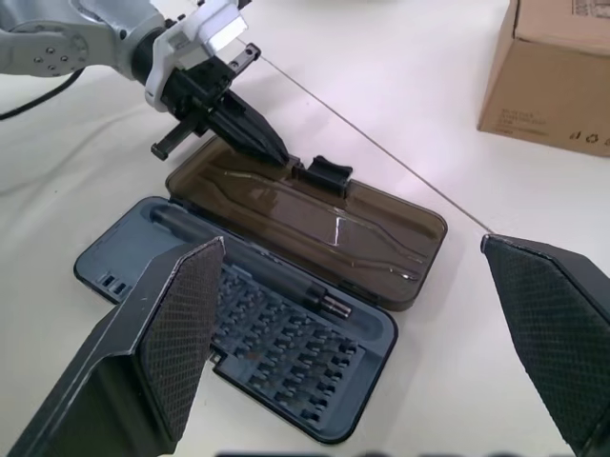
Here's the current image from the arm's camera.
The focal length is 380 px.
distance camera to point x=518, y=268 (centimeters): 8.6
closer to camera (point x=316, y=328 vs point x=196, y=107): point x=316, y=328
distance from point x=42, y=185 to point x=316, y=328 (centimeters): 26.2
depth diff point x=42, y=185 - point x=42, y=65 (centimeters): 4.1
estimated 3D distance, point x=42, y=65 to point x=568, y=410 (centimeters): 34.8
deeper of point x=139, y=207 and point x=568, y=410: point x=139, y=207
